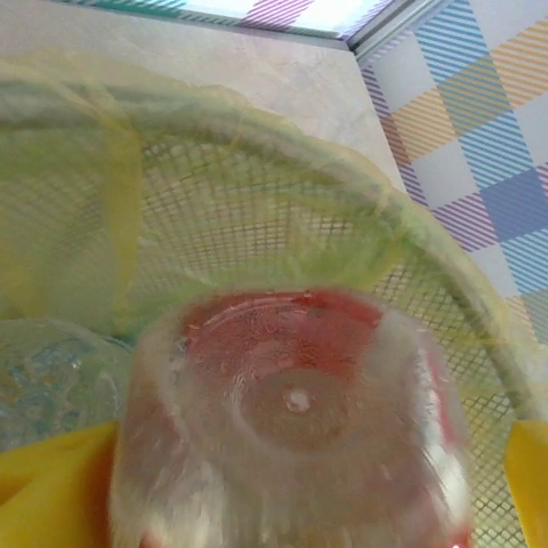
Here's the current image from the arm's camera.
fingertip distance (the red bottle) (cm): 1.6
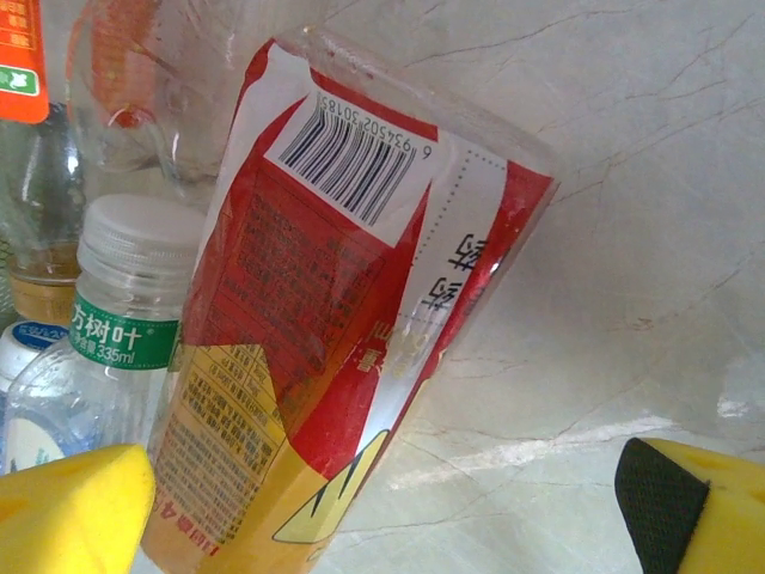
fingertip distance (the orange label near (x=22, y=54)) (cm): 14.4
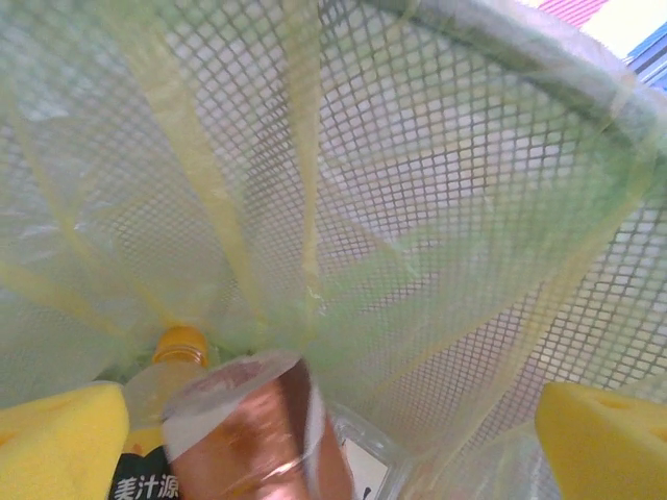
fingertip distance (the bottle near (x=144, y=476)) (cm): 11.4
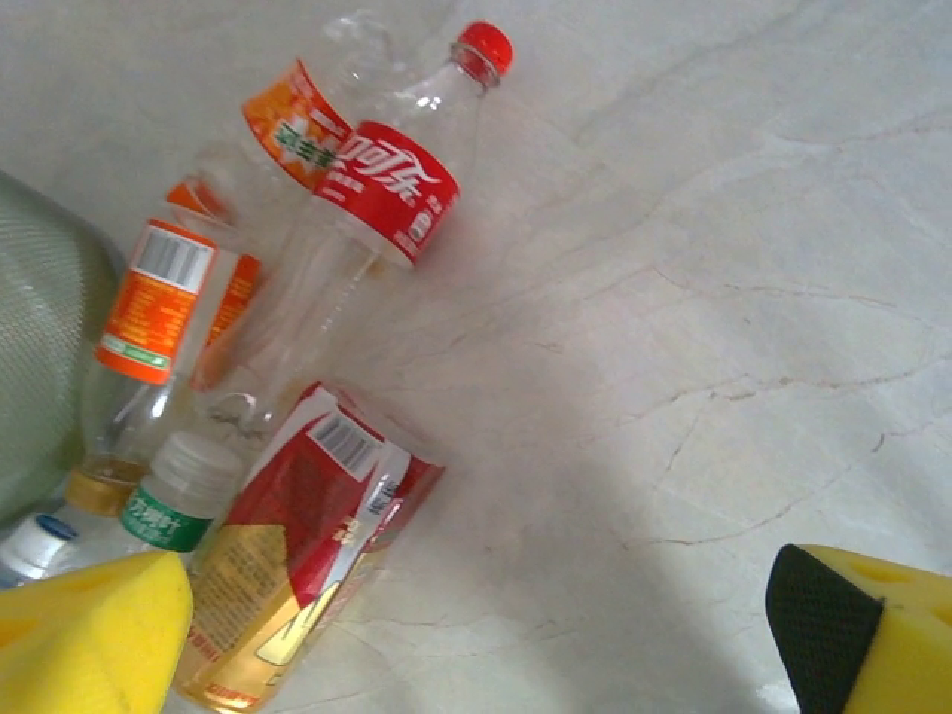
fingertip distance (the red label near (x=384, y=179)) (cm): 21.8
